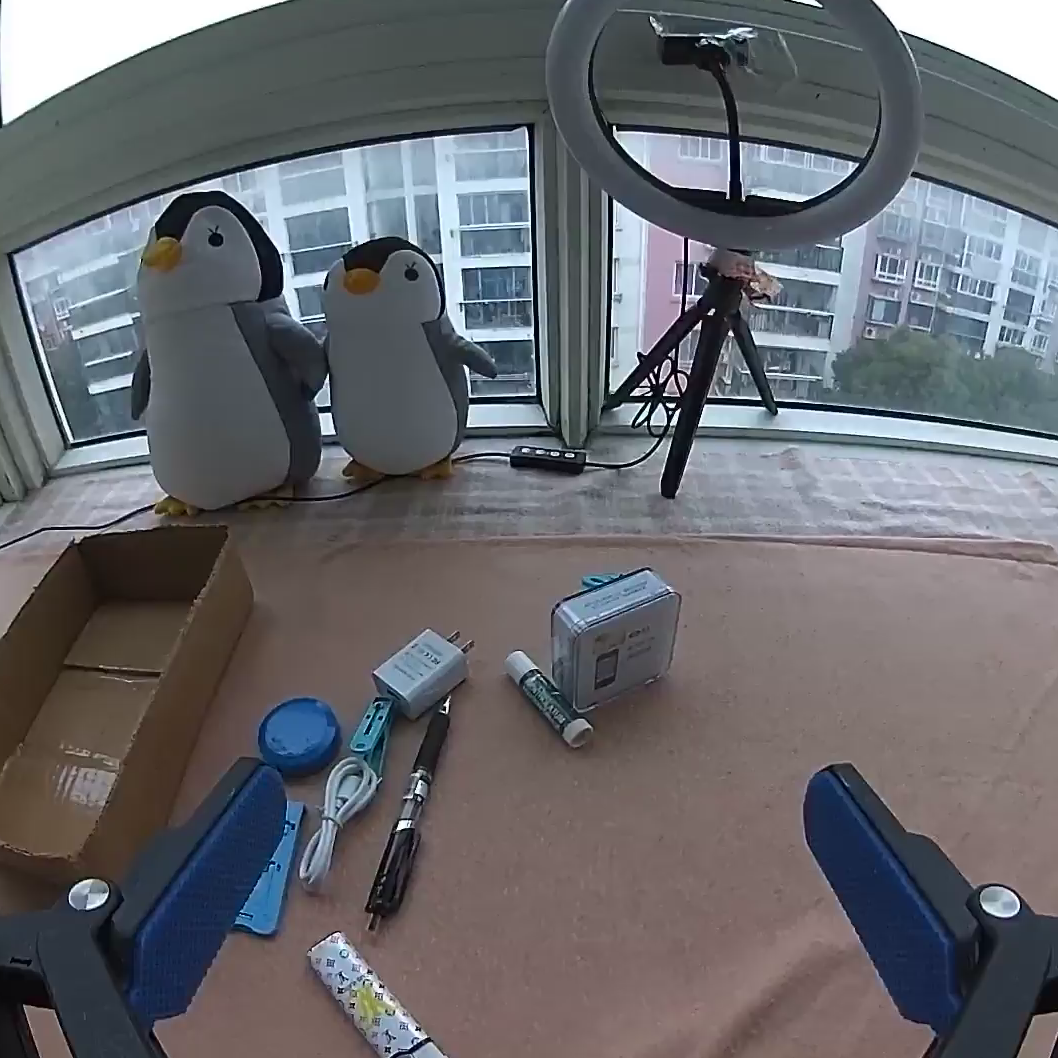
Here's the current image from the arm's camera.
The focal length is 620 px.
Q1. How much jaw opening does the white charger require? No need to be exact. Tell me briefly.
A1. Best guess: 5 centimetres.

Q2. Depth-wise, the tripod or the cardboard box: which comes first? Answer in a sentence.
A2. The cardboard box sits closer.

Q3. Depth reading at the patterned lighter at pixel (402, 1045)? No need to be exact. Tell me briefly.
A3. Close to 20 centimetres.

